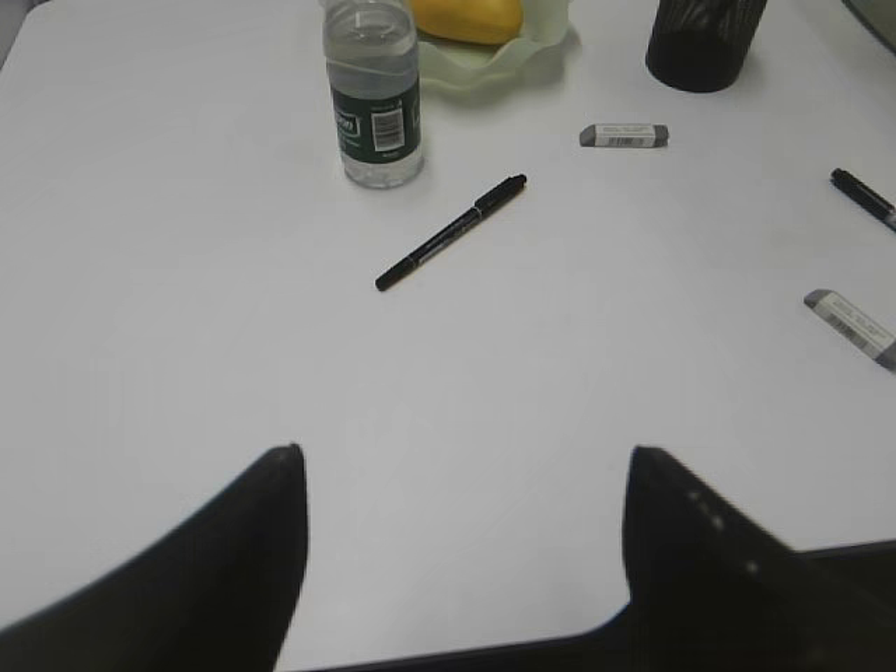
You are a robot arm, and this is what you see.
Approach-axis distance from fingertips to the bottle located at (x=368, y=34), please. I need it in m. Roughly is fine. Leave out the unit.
0.35
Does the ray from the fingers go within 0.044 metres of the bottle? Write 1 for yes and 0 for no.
0
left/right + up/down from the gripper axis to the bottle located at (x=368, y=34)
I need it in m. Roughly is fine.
left by 0.05 / up by 0.08
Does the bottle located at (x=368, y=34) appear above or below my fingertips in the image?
above
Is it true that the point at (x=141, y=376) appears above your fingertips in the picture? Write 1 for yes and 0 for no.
1
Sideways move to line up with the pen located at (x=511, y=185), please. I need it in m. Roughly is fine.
right by 0.04
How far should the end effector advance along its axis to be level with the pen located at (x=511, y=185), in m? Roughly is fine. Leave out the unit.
0.39
